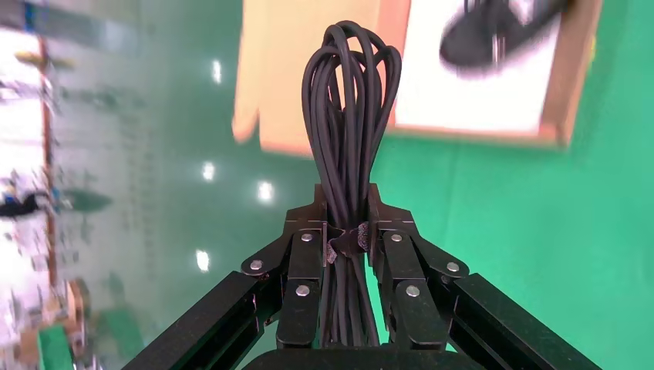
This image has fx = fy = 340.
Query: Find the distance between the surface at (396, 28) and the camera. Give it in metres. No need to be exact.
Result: Approximately 0.35 m.
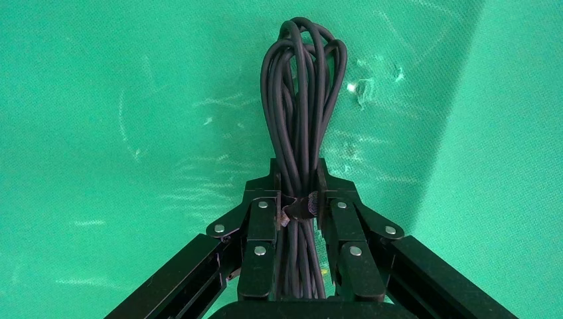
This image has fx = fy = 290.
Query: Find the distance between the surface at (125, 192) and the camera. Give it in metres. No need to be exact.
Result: Approximately 0.18 m.
